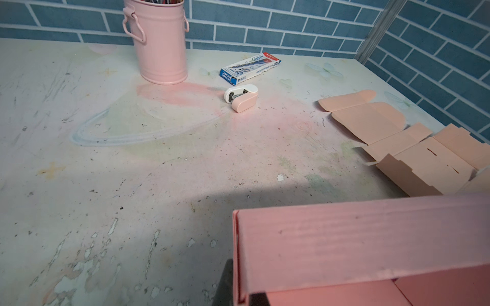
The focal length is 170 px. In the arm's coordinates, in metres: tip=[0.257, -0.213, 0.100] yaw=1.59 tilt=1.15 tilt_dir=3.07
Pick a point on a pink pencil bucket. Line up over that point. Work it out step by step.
Pink pencil bucket: pixel (155, 20)
Spot straight below the gripper: (236, 266)
Gap right in the picture ≈ -0.129 m
Gap up in the picture ≈ 0.314 m
Picture right, in the arm's axes = (cos(yaw), sin(yaw)) = (cos(1.59), sin(1.59)) = (-0.019, 1.000)
Picture up, in the arm's axes = (-sin(yaw), cos(yaw)) = (-1.000, -0.019)
Move = gap right * picture right + gap up * picture up = -0.129 * (-0.019, 1.000) + 0.314 * (-1.000, -0.019) = (-0.312, -0.135) m
Target = tip + move = (0.257, -0.213) + (-0.312, -0.135) = (-0.055, -0.348) m
Distance to move = sqrt((-0.312)^2 + (-0.135)^2) = 0.340 m
Lined up before the move (within 0.02 m)? 0.340 >= 0.02, so no
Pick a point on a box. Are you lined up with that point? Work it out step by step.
Box: pixel (242, 70)
Spot straight below the gripper: (236, 266)
Gap right in the picture ≈ 0.029 m
Gap up in the picture ≈ 0.400 m
Picture right, in the arm's axes = (cos(yaw), sin(yaw)) = (cos(1.59), sin(1.59)) = (-0.019, 1.000)
Picture up, in the arm's axes = (-sin(yaw), cos(yaw)) = (-1.000, -0.019)
Move = gap right * picture right + gap up * picture up = 0.029 * (-0.019, 1.000) + 0.400 * (-1.000, -0.019) = (-0.401, 0.021) m
Target = tip + move = (0.257, -0.213) + (-0.401, 0.021) = (-0.144, -0.192) m
Distance to move = sqrt((-0.401)^2 + 0.021^2) = 0.402 m
Lined up (within 0.02 m)? 0.402 >= 0.02, so no
